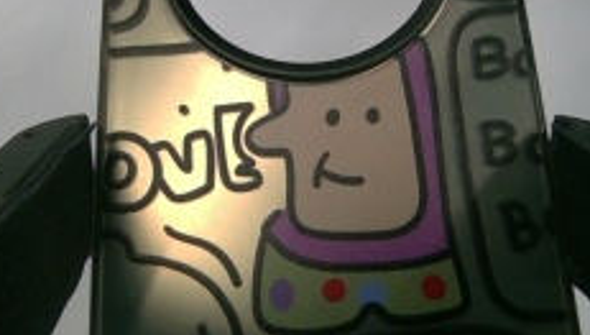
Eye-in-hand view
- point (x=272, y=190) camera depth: 3 inches
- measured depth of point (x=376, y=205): 3 inches
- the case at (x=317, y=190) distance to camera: 3 inches
